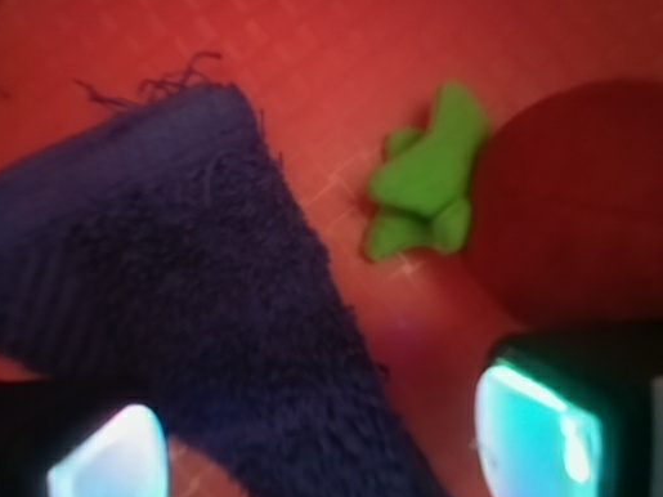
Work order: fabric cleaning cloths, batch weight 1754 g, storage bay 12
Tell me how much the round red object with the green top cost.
I can't tell its price from a photo.
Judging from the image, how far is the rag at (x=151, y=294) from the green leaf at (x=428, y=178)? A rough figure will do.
About 2 inches apart.
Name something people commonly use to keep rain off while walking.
An umbrella
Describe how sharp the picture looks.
Soft and somewhat blurry
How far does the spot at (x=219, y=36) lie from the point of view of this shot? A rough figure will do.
The depth is 4 inches.
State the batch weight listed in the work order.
1754 g
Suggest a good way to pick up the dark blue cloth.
Pinch a fold or edge and lift
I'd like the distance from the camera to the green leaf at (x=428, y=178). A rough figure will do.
I'd estimate 3 inches.
